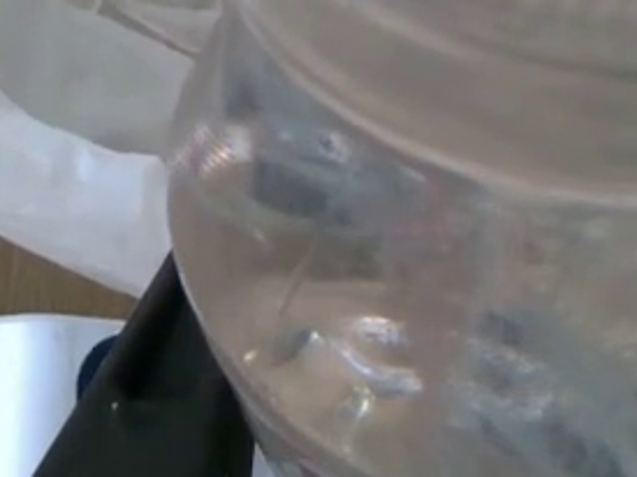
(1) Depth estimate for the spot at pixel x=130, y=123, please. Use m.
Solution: Maybe 0.260 metres.
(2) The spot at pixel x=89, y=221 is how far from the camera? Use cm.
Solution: About 15.5 centimetres.
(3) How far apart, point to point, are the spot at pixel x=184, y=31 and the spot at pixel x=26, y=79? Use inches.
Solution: Approximately 3.0 inches.
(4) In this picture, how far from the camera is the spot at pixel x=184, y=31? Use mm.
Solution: 288 millimetres from the camera.
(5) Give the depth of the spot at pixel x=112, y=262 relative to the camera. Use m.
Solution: Estimated at 0.163 metres.
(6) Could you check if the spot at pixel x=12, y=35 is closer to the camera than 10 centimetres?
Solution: nope
